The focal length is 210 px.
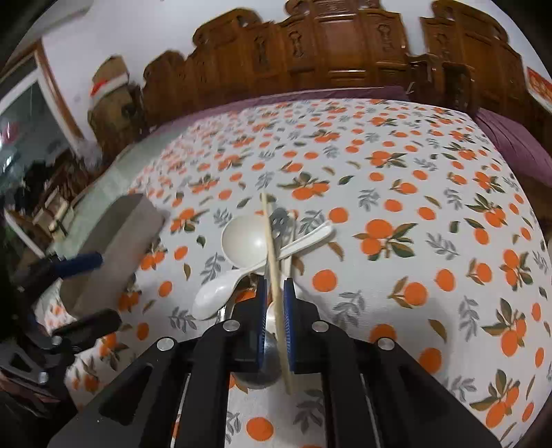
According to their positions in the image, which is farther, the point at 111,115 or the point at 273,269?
the point at 111,115

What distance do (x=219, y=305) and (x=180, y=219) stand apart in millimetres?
168

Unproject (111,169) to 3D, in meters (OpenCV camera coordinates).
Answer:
(-0.754, -0.291, 0.737)

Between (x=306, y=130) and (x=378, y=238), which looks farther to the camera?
(x=306, y=130)

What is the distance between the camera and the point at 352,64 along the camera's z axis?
781mm

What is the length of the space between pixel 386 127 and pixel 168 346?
414mm

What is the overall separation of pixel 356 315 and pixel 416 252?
8.1 centimetres

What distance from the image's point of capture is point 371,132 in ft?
1.003

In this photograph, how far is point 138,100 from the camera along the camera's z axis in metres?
1.462

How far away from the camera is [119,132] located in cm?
137.2

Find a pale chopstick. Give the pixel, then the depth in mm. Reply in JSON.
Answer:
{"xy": [272, 248], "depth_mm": 189}

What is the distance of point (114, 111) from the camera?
4.239 ft

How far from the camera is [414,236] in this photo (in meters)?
0.170

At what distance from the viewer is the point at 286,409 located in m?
0.111

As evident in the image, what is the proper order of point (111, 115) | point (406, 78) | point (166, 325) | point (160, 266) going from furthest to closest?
1. point (111, 115)
2. point (406, 78)
3. point (160, 266)
4. point (166, 325)

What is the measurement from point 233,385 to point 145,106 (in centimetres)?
225.6

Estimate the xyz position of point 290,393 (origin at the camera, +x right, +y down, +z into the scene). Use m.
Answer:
(0.011, 0.112, 0.116)

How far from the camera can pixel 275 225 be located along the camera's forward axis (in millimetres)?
207
